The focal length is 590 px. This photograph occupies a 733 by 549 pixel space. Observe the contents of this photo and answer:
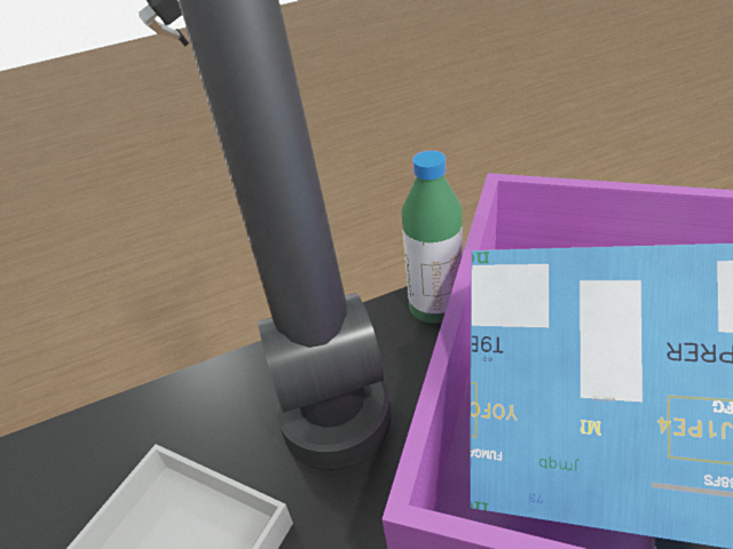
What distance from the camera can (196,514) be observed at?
0.500 metres

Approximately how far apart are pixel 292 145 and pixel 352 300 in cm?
14.5

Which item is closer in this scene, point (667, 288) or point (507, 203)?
point (667, 288)

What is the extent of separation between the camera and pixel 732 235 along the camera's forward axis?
583mm

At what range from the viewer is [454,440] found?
526 millimetres

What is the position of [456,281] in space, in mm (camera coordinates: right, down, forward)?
(78, 6, 512)

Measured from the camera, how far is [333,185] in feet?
8.057

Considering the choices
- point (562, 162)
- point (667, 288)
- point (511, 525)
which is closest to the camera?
point (667, 288)

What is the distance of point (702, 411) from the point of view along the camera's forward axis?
34.0 cm

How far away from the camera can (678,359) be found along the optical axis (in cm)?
34.6

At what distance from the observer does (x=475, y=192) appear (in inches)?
90.69

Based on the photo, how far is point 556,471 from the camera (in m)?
0.370

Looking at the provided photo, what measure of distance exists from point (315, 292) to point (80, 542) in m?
0.276

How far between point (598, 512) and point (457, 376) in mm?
171

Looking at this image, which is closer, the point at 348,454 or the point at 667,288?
the point at 667,288

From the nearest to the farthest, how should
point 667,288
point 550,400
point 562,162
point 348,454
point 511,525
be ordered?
1. point 667,288
2. point 550,400
3. point 511,525
4. point 348,454
5. point 562,162

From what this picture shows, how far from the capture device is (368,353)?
18.18 inches

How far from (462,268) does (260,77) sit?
25.0 centimetres

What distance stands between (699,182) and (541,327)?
7.116 feet

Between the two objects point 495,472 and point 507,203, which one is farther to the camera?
point 507,203

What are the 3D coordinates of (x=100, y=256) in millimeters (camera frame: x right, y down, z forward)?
(-1019, -68, 2253)

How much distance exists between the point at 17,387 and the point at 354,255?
1135 millimetres

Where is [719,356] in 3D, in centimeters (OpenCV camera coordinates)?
(20.3, 4.7, 33.8)
